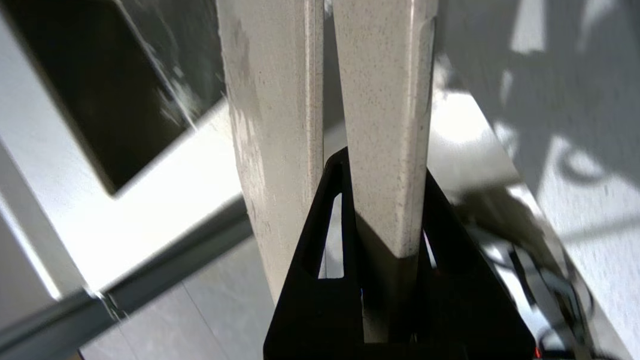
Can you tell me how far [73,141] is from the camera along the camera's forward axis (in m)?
0.624

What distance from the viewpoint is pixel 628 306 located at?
31.8cm

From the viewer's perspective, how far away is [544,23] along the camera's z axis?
0.301 metres

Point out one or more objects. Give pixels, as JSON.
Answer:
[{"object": "cream cutting board", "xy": [267, 104]}]

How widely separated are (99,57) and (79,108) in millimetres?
129

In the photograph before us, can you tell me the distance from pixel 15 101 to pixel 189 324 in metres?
1.388

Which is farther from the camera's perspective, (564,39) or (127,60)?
(127,60)

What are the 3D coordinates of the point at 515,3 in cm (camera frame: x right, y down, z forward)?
(16.1, -14.6, 30.7)

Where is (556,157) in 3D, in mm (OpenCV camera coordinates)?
(200, -19, 317)

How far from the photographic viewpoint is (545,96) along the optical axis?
0.312m

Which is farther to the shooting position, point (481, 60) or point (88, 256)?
point (88, 256)

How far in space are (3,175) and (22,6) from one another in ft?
0.954

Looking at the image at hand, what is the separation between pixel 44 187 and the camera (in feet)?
2.243

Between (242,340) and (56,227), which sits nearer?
(56,227)

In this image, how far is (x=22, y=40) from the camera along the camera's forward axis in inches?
24.97

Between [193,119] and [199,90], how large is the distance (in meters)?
0.062

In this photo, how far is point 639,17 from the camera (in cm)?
27.4

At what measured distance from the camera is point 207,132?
1.540ft
